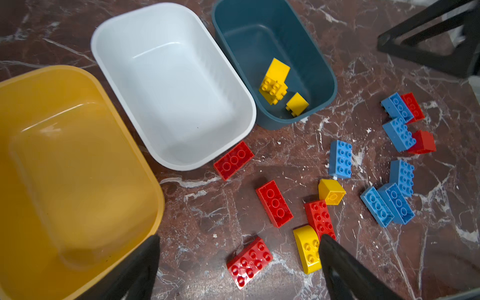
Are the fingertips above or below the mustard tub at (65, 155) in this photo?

The fingertips appear below the mustard tub at (65, 155) in the photo.

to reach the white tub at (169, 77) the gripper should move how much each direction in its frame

The fingertips need to go 12.4 centimeters left, 5.9 centimeters up and 27.1 centimeters forward.

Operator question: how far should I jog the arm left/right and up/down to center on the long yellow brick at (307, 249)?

Go 11.1 centimeters right and 16.4 centimeters down.

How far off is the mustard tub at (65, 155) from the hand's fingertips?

30.0 centimeters.

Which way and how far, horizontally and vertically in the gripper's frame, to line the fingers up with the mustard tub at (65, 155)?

To line the gripper up with the mustard tub at (65, 155) in its own frame, it should move 25.3 centimeters left and 3.1 centimeters down.

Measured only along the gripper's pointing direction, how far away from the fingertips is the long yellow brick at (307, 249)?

10.9 centimeters forward.

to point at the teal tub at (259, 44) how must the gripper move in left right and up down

5.0 centimeters right and 11.5 centimeters up to line up with the teal tub at (259, 44).

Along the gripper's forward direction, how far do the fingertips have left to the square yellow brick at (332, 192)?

It's 16.3 centimeters.

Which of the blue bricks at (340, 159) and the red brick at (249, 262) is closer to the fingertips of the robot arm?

Nearer: the red brick

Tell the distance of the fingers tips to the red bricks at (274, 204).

19.7 centimeters.

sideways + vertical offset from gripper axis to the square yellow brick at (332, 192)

To center the square yellow brick at (332, 192) on the tool axis, the gripper moves 16.2 centimeters right and 10.3 centimeters down.

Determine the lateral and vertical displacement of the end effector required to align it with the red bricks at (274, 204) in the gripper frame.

The alignment correction needed for the red bricks at (274, 204) in the end effector's frame is 6.1 centimeters right and 11.3 centimeters down.

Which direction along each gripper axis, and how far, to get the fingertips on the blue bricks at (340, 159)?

The TCP reaches the blue bricks at (340, 159) after a tool-frame translation of 19.4 centimeters right, 6.8 centimeters down and 20.9 centimeters forward.

